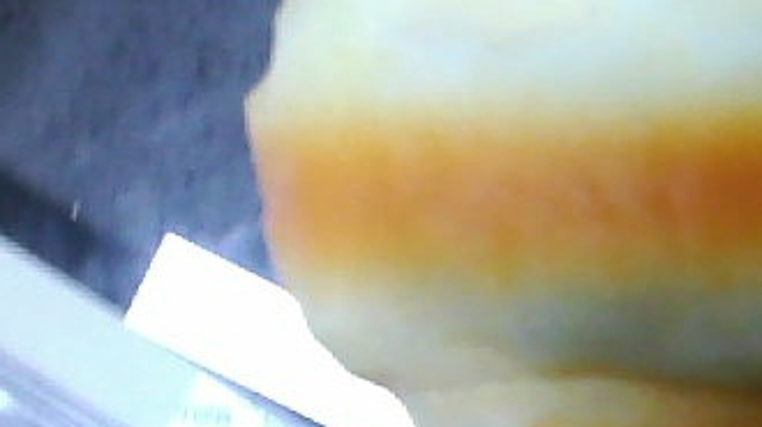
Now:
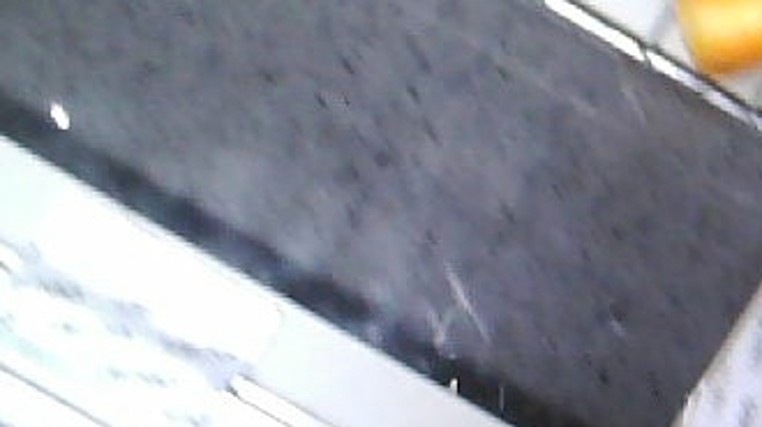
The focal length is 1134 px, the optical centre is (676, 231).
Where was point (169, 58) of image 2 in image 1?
hidden
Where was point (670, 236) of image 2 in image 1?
out of view
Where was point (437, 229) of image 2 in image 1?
hidden
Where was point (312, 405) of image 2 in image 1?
out of view
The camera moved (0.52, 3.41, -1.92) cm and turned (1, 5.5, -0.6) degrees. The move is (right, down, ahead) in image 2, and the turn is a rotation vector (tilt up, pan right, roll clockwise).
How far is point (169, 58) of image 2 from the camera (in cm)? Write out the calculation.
Match in image 1: hidden, so can't triangulate
Depth ~ 26.8 cm
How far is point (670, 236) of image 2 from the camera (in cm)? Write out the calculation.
Match in image 1: out of view, so can't triangulate
Depth ~ 27.9 cm
